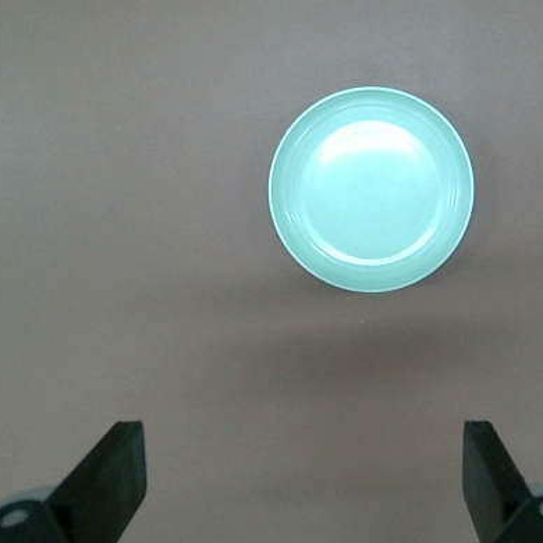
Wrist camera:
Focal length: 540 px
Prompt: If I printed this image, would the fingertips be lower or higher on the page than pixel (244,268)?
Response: Lower

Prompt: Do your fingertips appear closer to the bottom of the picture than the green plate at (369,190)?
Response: Yes

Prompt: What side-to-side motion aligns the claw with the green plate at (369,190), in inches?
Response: Right by 1.5 in

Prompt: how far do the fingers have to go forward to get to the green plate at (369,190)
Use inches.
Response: 15.0 in

